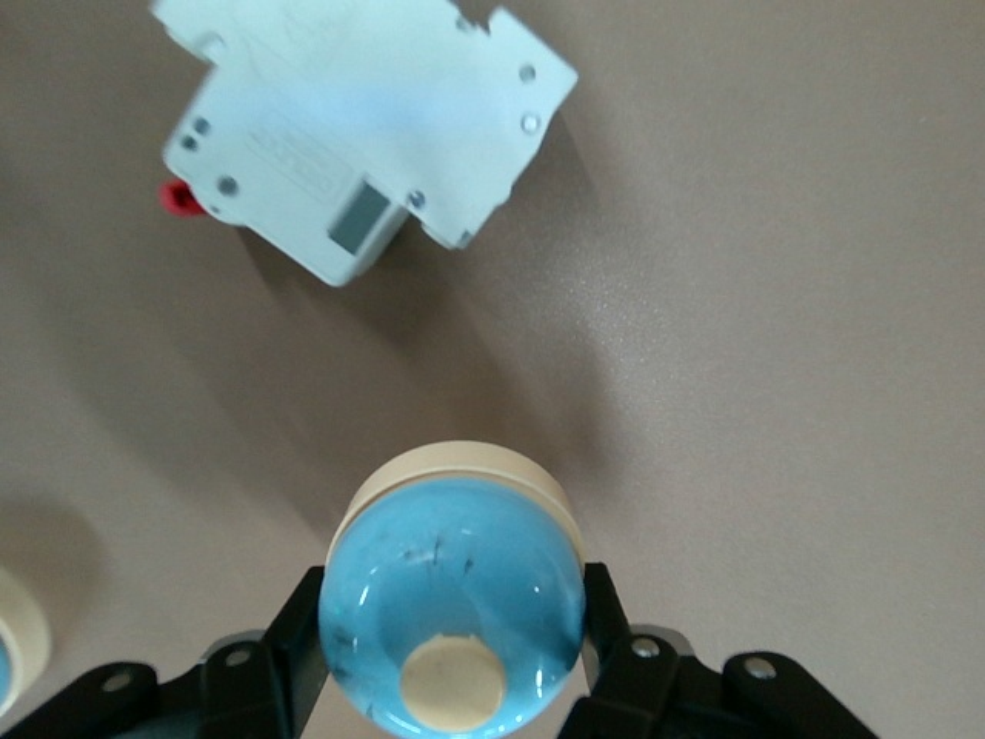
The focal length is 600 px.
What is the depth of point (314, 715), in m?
0.203
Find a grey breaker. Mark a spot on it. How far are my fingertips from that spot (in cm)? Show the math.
Where the fingertips would meet: pixel (456, 588), depth ≈ 16.4 cm
Grey breaker: pixel (356, 133), depth ≈ 11.9 cm
Ahead = object depth - fingertip depth = 11.9 - 16.4 = -4.5 cm
Right of the fingertips ≈ -1.7 cm
Down from the fingertips ≈ -10.8 cm
Straight-line distance = sqrt(ahead^2 + right^2 + down^2) = sqrt((-4.5)^2 + (-1.7)^2 + (-10.8)^2) = 11.8 cm
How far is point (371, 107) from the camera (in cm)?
11.8
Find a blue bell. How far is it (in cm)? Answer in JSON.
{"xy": [451, 602], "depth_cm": 11.4}
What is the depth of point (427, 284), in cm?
16.3
